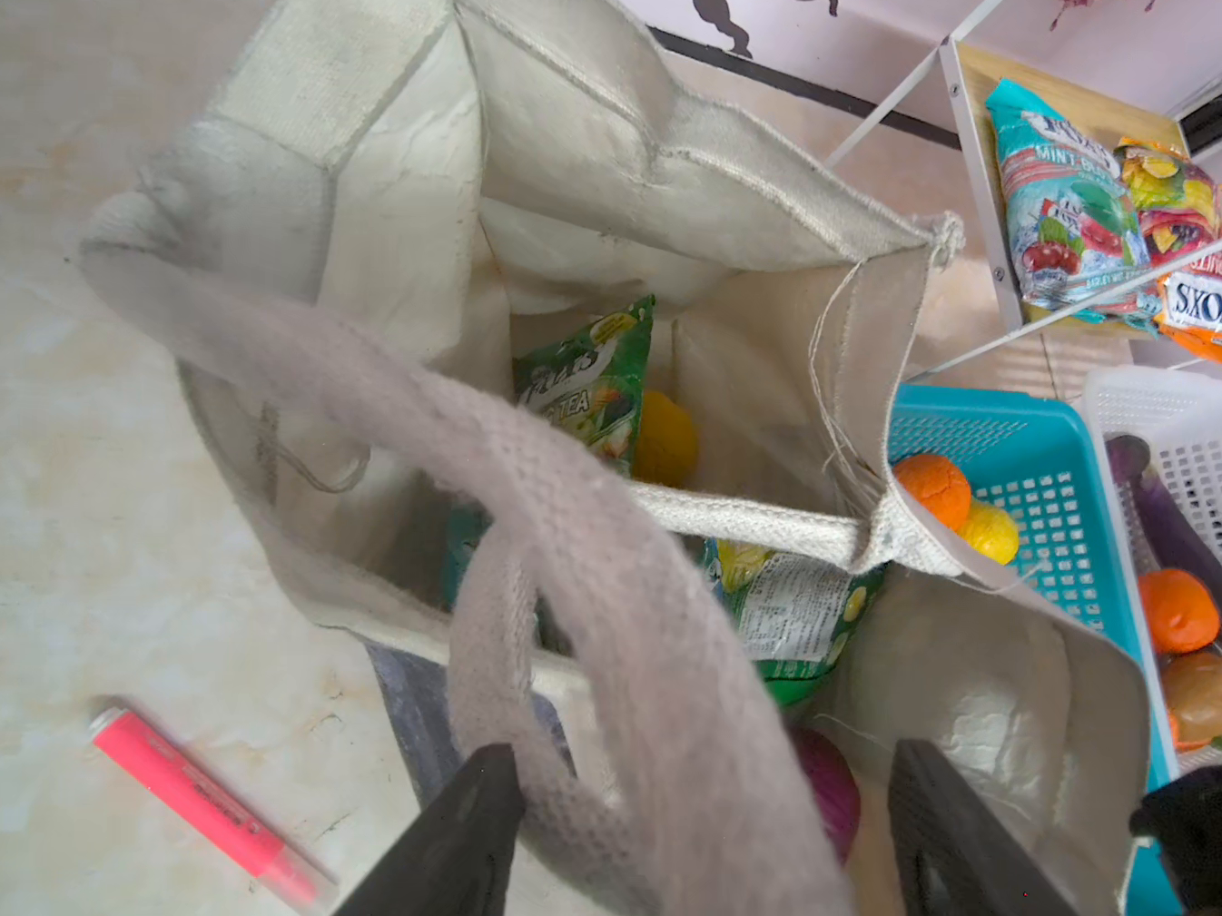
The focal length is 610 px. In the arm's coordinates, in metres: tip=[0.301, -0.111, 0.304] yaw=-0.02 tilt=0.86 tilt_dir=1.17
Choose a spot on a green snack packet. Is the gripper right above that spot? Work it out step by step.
Green snack packet: pixel (586, 376)
Where the gripper would land: (488, 685)
Error right in the picture ~ 0.027 m
Error up in the picture ~ 0.152 m
Picture right, in the arm's axes = (cos(yaw), sin(yaw)) = (cos(-0.02), sin(-0.02)) = (1.000, -0.020)
Picture up, in the arm's axes = (-sin(yaw), cos(yaw)) = (0.020, 1.000)
Move = error right * picture right + error up * picture up = 0.027 * (1.000, -0.020) + 0.152 * (0.020, 1.000) = (0.030, 0.151) m
Target = tip + move = (0.301, -0.111) + (0.030, 0.151) = (0.331, 0.040) m
Distance to move = sqrt(0.030**2 + 0.151**2) = 0.154 m
Lined up (within 0.02 m)? 0.154 >= 0.02, so no
